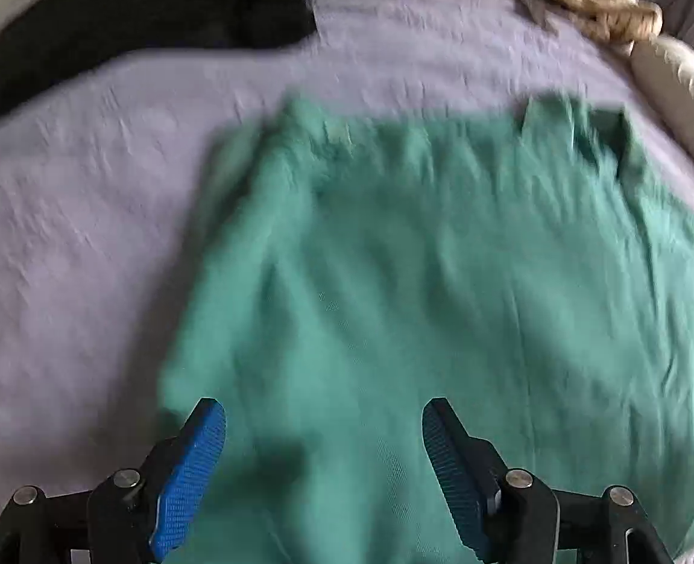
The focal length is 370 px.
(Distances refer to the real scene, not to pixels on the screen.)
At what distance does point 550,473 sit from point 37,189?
13.59 inches

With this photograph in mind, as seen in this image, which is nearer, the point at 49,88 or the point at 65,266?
the point at 65,266

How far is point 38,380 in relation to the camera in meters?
0.133

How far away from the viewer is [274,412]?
0.447 feet

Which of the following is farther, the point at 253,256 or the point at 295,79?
the point at 295,79

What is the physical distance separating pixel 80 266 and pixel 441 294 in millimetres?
189

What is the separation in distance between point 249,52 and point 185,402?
0.250 m

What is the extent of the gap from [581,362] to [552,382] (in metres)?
0.028

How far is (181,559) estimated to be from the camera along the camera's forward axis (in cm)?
11.4

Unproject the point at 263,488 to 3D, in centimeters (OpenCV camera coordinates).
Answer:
(-3.2, 8.1, 12.8)

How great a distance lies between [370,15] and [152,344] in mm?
371

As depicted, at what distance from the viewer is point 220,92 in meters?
0.215

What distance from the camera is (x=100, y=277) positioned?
0.160 metres

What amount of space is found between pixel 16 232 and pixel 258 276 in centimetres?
16.5

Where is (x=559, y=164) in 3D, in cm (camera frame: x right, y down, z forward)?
(15.6, -8.7, 23.1)

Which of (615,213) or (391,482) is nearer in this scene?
(391,482)

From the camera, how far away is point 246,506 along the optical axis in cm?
12.7

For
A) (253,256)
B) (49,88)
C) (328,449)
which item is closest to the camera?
(328,449)

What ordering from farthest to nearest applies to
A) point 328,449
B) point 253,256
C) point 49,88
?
point 49,88 > point 253,256 > point 328,449

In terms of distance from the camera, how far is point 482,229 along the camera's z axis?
20.3 cm

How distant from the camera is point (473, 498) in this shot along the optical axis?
0.070m

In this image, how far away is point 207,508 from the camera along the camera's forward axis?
12.5 centimetres

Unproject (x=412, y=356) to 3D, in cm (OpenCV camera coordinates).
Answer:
(3.0, 3.4, 16.7)
